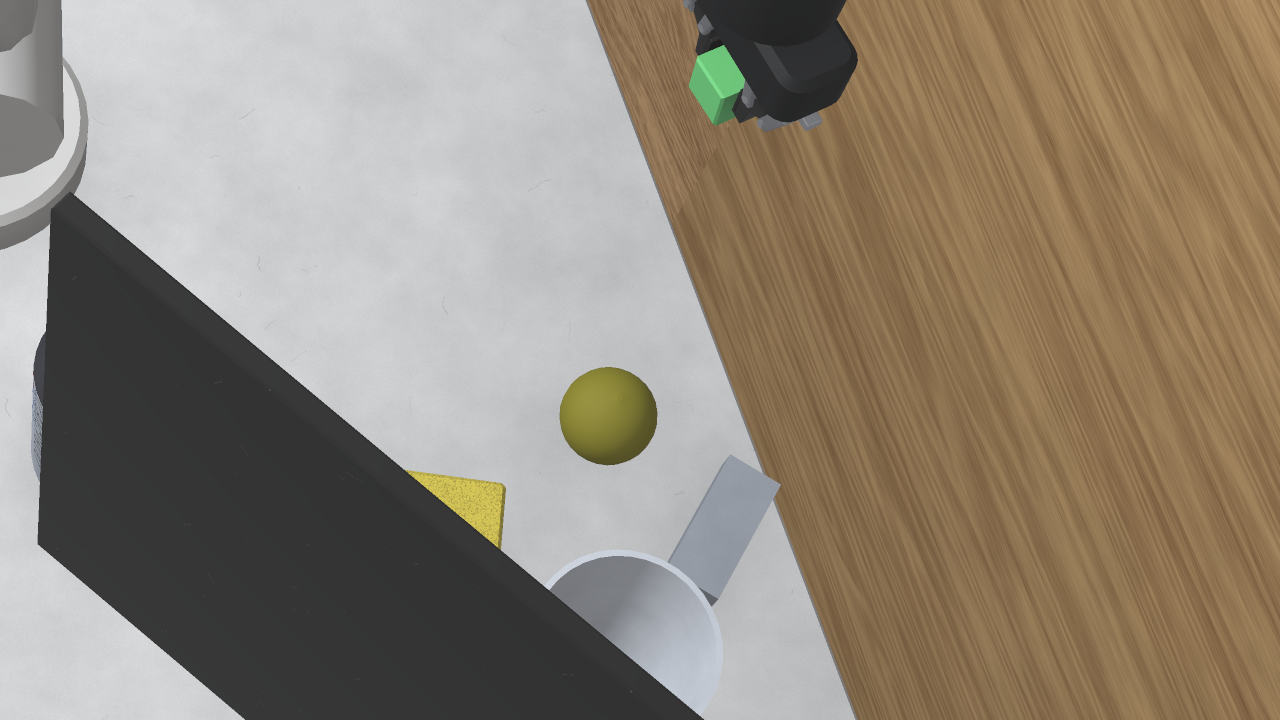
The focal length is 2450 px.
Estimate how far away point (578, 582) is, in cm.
111.9
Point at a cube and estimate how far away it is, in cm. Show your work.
Location: (716, 84)
Edge pixels: (699, 55), (731, 107)
Apparent size = sqrt((731 - 699)^2 + (107 - 55)^2) = 61 px
Real size: about 3.1 cm
Depth = focal length * real size / apparent size = 2450 * 3.1 / 61 = 124.5 cm
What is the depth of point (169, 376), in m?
0.75
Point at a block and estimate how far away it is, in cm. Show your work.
Location: (723, 526)
Edge pixels: (694, 515), (747, 545)
Apparent size = sqrt((747 - 694)^2 + (545 - 515)^2) = 61 px
Real size: about 3.0 cm
Depth = focal length * real size / apparent size = 2450 * 3.0 / 61 = 120.5 cm
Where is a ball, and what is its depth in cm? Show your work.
Location: (608, 416)
Edge pixels: (574, 381), (642, 450)
Apparent size = sqrt((642 - 574)^2 + (450 - 381)^2) = 97 px
Real size: about 4.8 cm
Depth = focal length * real size / apparent size = 2450 * 4.8 / 97 = 121.2 cm
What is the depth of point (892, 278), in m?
1.87
